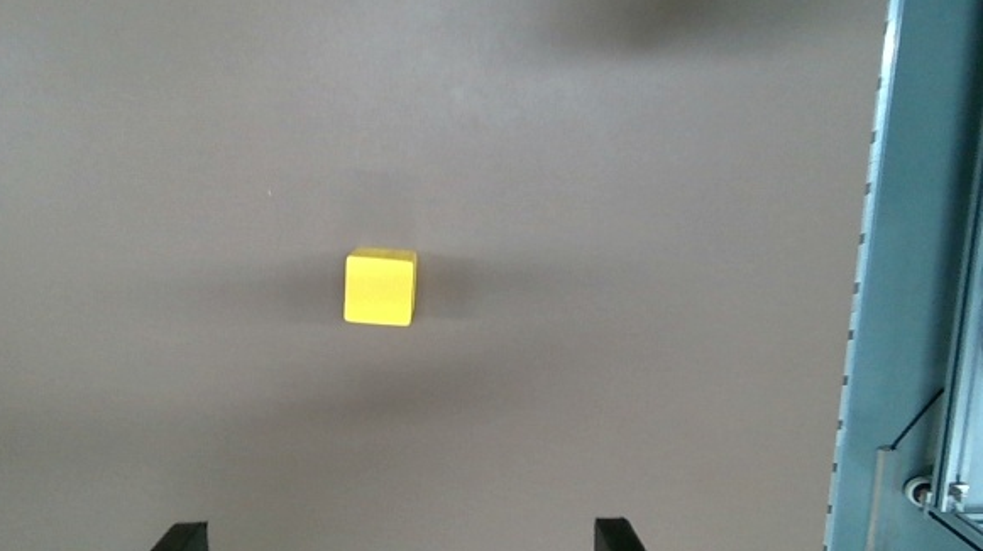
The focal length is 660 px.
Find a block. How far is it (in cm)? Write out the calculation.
Position in the image: (378, 289)
Opposite edges: (380, 249), (380, 325)
Span in pixels = 325 − 249 = 76 px
Physical span ≈ 5.6 cm
Distance from the camera = focal length × physical span / span in pixels = 660 × 5.6 / 76 = 48.6 cm
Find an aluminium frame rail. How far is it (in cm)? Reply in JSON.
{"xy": [916, 223], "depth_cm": 50.8}
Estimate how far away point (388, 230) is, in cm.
51.9
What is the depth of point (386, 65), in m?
0.491
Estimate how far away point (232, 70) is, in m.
0.493
